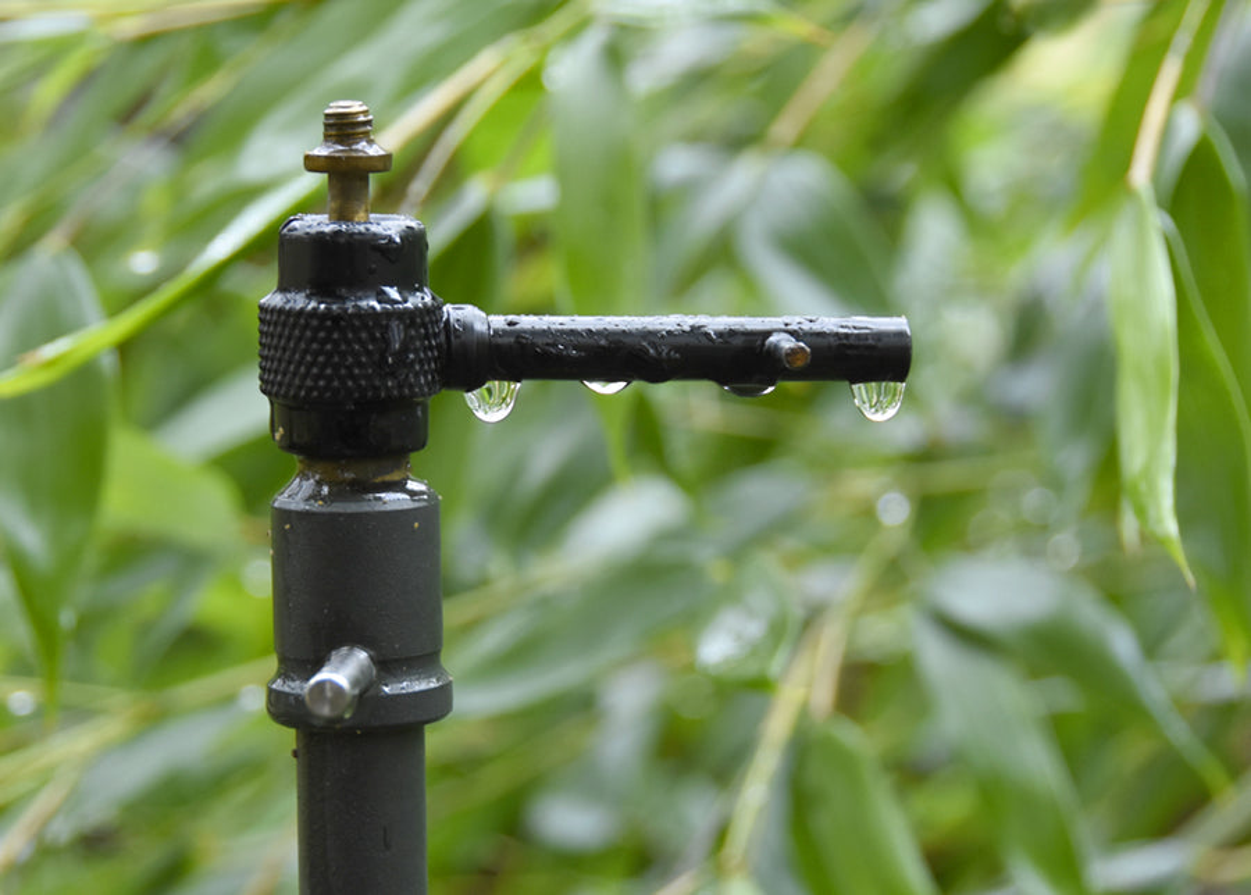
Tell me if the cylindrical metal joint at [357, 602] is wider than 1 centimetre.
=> Yes.
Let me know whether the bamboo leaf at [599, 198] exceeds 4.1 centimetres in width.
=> No.
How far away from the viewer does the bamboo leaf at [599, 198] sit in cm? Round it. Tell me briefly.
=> Roughly 42 centimetres from the viewpoint.
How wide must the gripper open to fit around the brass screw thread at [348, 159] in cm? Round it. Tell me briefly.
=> About 1 centimetre, judging by the image.
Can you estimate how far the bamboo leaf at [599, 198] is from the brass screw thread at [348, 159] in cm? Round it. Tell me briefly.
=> Best guess: 13 centimetres.
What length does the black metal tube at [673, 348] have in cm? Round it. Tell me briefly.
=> Looks like 6 centimetres.
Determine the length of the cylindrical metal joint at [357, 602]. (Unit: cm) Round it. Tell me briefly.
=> My estimate is 4 centimetres.
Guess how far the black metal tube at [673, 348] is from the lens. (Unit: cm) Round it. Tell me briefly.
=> About 30 centimetres from the camera.
